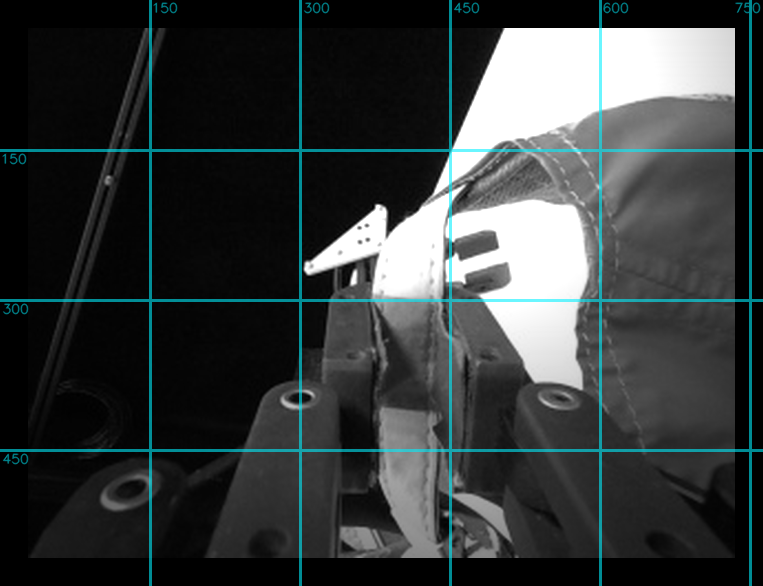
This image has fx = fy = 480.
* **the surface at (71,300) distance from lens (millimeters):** 1083
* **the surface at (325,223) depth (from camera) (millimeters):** 1258
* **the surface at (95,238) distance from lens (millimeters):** 1061
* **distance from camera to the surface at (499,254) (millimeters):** 496
